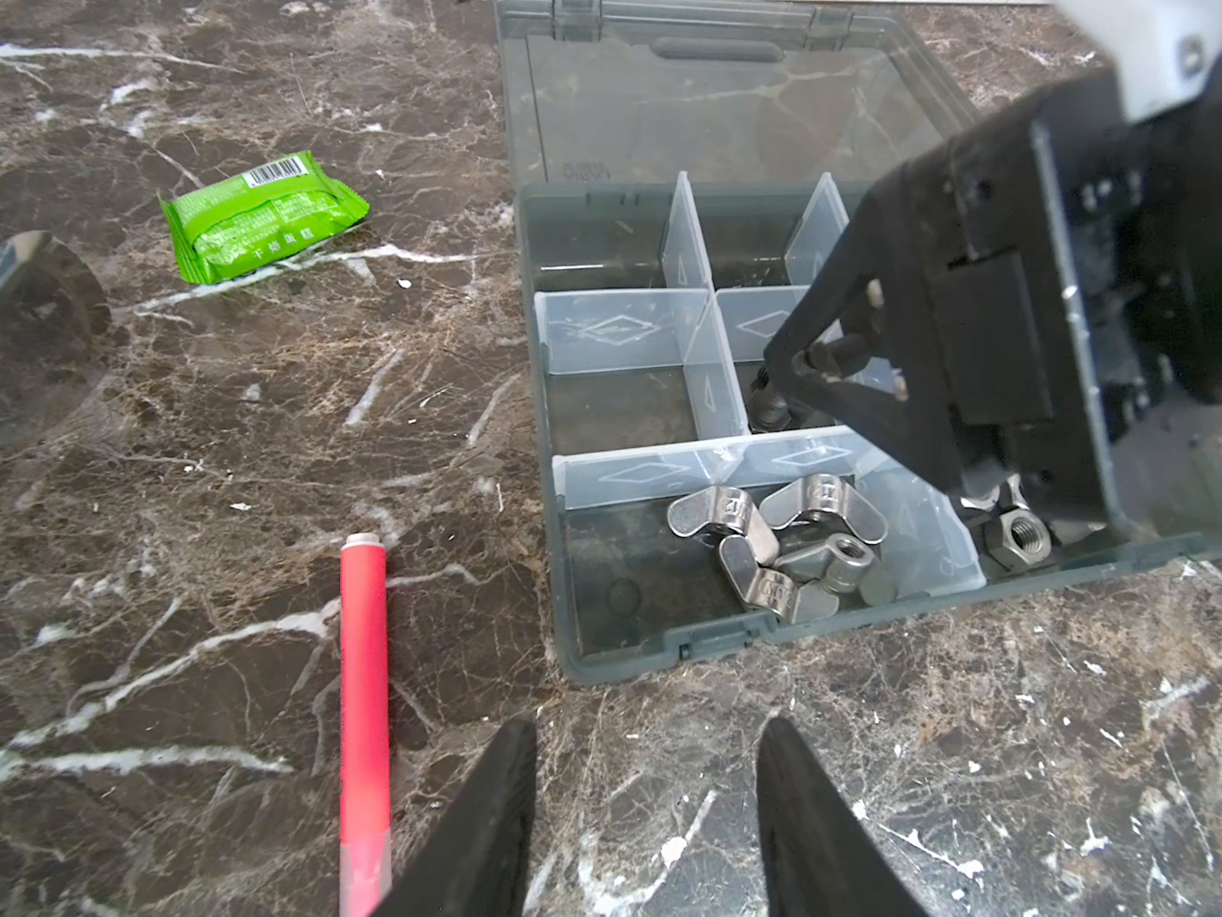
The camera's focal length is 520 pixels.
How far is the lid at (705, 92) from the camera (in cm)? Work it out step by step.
Physical size ≈ 30.4 cm
Edges: (505, 96), (960, 87)
Size in the image = √((960 - 505)² + (96 - 87)²) = 455 px
Distance = focal length · physical size / size in the image = 520 · 30.4 / 455 = 34.7 cm
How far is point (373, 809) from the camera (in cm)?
17.4
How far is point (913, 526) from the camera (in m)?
0.212
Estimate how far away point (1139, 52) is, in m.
0.079
